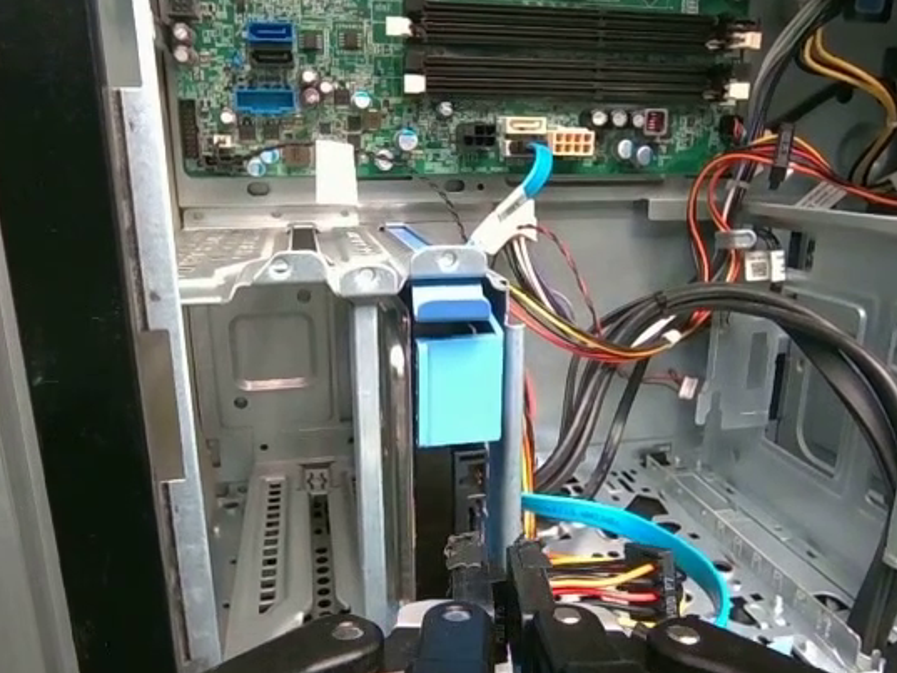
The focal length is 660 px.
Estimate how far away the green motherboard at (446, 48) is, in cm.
27.8
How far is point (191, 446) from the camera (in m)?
0.139
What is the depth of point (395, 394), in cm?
16.4
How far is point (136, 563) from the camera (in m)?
0.134
